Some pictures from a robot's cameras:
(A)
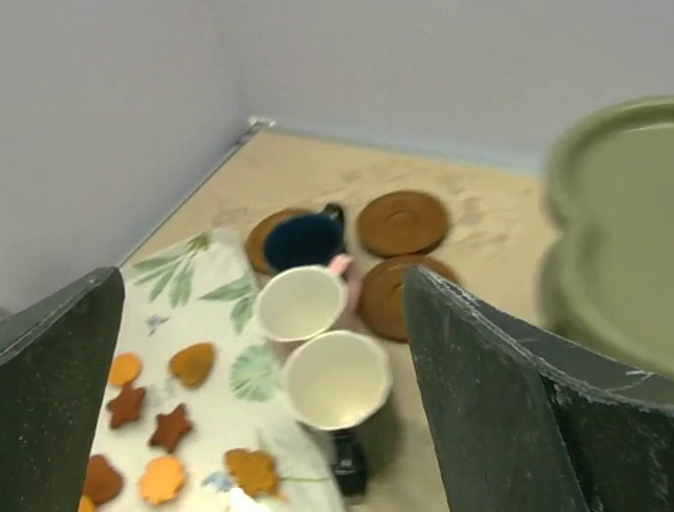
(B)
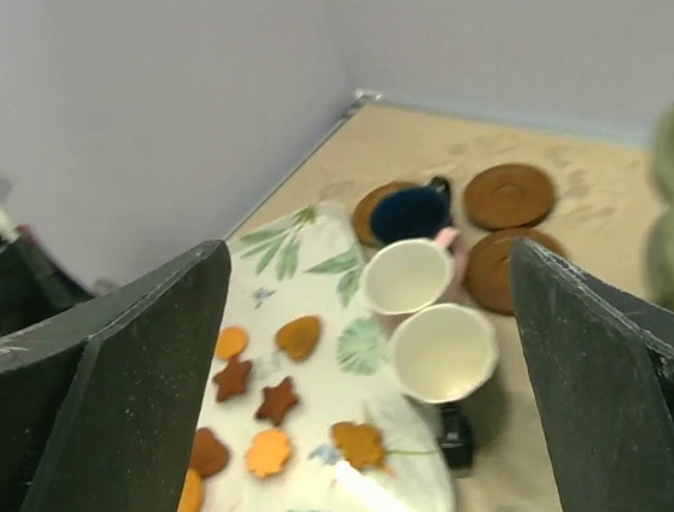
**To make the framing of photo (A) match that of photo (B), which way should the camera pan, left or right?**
left

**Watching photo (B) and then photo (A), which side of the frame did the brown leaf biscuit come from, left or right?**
right

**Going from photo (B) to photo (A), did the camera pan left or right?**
right

